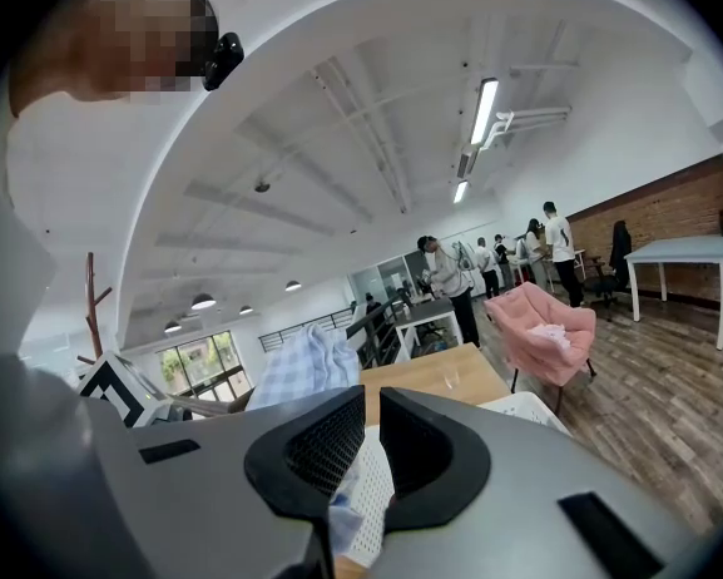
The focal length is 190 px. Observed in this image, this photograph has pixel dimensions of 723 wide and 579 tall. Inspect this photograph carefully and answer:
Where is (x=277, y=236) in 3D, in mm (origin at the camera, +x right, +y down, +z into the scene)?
(-2203, -1397, 4690)

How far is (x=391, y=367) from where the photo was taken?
1.118 metres

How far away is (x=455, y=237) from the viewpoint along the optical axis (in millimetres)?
5376

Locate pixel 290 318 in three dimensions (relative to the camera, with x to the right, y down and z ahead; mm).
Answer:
(-2408, 982, 6154)

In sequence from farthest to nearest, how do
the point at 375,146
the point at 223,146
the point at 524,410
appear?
1. the point at 375,146
2. the point at 223,146
3. the point at 524,410

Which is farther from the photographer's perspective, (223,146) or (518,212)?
(518,212)

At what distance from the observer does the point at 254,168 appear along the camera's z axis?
241.5cm

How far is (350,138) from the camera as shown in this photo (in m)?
2.463

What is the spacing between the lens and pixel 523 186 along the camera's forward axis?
10.541 ft

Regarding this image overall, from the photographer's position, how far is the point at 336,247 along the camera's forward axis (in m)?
6.100

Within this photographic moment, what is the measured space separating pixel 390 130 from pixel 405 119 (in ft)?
0.948

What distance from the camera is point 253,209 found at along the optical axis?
3.332m

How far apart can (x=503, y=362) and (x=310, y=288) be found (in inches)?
219.17

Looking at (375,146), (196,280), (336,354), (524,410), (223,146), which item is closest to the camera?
(336,354)

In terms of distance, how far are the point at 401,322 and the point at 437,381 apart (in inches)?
64.81

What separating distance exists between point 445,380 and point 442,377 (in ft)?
0.256

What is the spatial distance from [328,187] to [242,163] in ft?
5.668

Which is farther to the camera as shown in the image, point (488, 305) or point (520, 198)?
point (520, 198)

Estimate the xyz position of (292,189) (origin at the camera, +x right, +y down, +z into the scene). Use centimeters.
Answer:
(-133.5, -191.3, 332.5)

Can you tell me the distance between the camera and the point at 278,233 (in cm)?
457.8

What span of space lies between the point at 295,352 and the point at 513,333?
1.515 metres

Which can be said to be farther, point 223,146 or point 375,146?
point 375,146

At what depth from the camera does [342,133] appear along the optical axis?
7.622 ft
